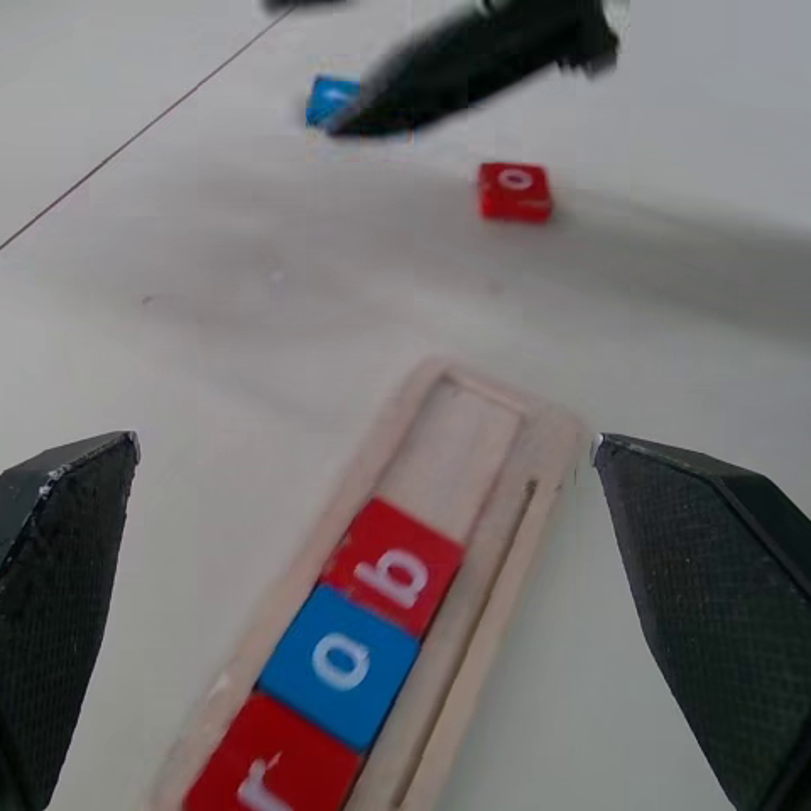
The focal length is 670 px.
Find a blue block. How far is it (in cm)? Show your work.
Position in the image: (337, 668)
Opposite edges: (286, 632), (395, 700)
Size in pixels = sqrt((395 - 286)**2 + (700 - 632)**2) = 128 px
Physical size ~ 3.1 cm
Distance from the camera = focal length * physical size / size in pixels = 670 * 3.1 / 128 = 16.2 cm
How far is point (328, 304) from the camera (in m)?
0.246
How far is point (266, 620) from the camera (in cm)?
17.5
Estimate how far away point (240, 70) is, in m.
0.344
